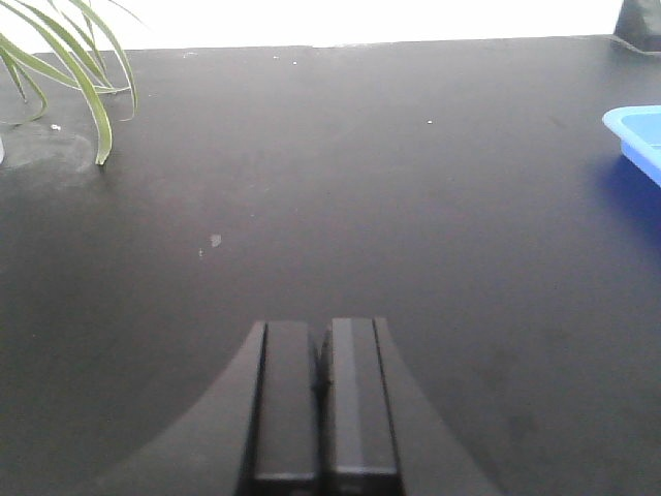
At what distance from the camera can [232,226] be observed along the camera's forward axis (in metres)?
0.391

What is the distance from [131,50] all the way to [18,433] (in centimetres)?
66.0

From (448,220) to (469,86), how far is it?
0.951 feet

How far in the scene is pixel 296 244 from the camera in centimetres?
37.0

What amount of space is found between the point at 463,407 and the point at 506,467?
0.033 metres

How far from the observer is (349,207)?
1.342ft

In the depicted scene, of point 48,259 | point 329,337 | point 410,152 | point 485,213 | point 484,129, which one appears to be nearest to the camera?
point 329,337

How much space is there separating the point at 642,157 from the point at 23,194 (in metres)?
0.517

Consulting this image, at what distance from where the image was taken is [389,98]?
592mm

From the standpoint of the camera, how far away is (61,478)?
0.226m

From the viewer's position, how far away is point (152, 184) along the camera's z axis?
1.468 feet

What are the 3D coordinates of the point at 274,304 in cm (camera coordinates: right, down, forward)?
(-2.8, 4.9, 32.0)

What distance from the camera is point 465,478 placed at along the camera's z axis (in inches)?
2.65

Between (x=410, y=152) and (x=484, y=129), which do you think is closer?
(x=410, y=152)

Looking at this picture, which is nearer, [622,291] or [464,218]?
[622,291]

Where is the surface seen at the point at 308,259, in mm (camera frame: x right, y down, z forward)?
(-7, 24, 355)

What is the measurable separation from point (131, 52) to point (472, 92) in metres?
0.497

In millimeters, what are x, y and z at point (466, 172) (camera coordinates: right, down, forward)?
(130, -47, 449)

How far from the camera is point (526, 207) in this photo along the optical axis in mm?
401

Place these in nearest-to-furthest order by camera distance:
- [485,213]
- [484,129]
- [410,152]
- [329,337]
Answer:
[329,337], [485,213], [410,152], [484,129]

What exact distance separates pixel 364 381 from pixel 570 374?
222mm

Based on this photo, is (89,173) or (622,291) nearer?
(622,291)

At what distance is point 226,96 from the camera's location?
613 mm
